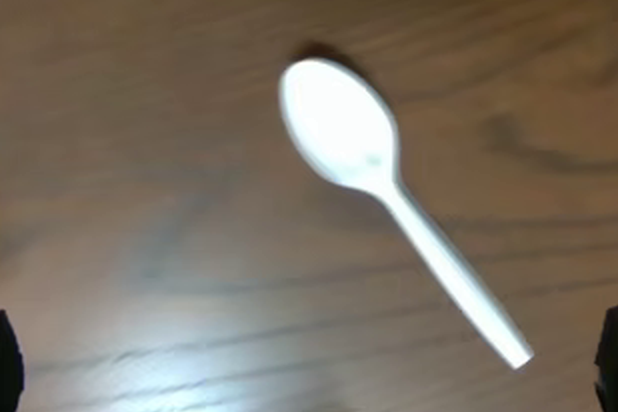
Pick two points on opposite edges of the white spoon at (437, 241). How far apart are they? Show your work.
Actual size ~ 16.9 cm
Edges: (291, 66), (531, 355)
Size in the image = sqrt((531 - 291)**2 + (355 - 66)**2) = 376 px
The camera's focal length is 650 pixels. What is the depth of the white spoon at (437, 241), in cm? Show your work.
Distance = focal length * actual size / size in the image = 650 * 16.9 / 376 = 29.2 cm
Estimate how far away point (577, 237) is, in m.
0.291
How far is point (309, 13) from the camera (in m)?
0.290
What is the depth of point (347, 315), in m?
0.292
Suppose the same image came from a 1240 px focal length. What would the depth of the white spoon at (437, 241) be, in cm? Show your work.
Distance = focal length * actual size / size in the image = 1240 * 16.9 / 376 = 55.7 cm
